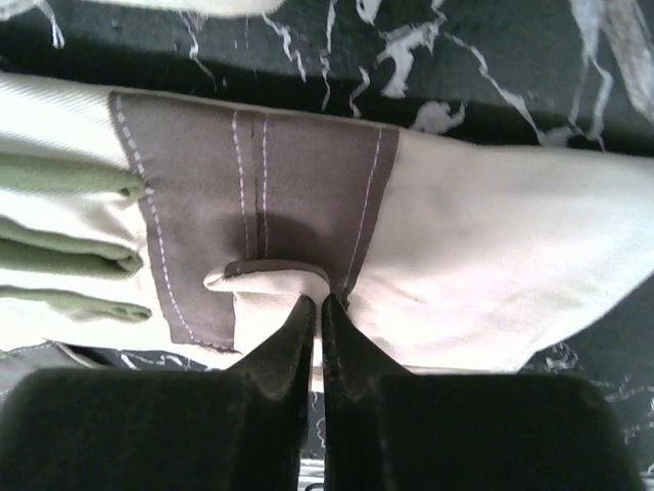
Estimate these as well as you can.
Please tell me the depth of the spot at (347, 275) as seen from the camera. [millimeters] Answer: 143
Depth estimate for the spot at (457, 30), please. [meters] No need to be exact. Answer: 0.09
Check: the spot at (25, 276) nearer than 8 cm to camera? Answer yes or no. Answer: no
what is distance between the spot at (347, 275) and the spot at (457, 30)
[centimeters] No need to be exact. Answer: 8
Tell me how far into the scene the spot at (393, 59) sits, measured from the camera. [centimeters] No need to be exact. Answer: 10
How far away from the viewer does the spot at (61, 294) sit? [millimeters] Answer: 161
